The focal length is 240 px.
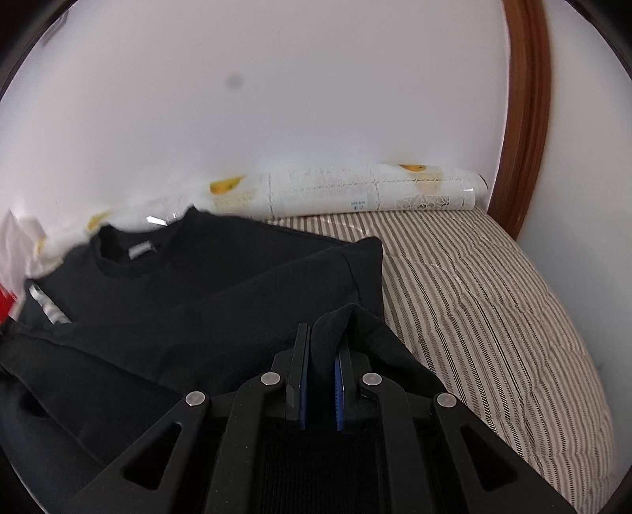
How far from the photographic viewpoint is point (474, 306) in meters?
0.181

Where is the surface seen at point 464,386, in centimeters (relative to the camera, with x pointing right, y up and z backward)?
(9.8, -7.8, -13.2)

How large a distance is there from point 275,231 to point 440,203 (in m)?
0.205

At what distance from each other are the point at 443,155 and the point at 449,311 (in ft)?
0.801

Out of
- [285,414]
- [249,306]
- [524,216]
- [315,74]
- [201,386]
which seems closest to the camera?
[285,414]

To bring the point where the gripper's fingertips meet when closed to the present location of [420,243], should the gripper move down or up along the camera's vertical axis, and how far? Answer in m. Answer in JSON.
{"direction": "up", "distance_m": 0.066}

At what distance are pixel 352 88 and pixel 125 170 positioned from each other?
0.332 meters

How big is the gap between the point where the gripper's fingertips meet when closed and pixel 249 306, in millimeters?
64

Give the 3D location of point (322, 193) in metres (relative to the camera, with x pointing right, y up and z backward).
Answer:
(0.002, 0.093, -0.282)

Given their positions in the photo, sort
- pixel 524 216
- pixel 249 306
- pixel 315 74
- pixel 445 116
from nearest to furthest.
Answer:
pixel 249 306
pixel 315 74
pixel 445 116
pixel 524 216

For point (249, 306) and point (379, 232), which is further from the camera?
point (379, 232)

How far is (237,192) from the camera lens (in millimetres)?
283

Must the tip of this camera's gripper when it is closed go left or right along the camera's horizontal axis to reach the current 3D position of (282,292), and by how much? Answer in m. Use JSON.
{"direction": "left", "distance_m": 0.028}

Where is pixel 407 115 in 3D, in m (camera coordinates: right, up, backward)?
(0.113, 0.204, -0.258)

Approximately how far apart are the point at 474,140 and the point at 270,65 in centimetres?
30.4

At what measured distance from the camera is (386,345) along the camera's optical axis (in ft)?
0.350

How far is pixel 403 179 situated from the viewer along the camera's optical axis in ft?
0.919

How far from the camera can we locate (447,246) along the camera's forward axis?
0.791 feet

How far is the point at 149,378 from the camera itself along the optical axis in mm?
128

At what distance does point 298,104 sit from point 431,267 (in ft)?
0.780

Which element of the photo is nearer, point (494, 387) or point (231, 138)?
point (494, 387)

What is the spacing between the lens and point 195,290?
7.44 inches

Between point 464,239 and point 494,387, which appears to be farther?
point 464,239

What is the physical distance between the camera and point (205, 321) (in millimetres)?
162

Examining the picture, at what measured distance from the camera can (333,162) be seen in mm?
295

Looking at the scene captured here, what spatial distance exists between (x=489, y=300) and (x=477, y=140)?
0.261 meters

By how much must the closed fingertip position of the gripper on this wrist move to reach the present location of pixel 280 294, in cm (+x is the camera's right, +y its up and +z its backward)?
(-2.9, 2.1, -4.2)
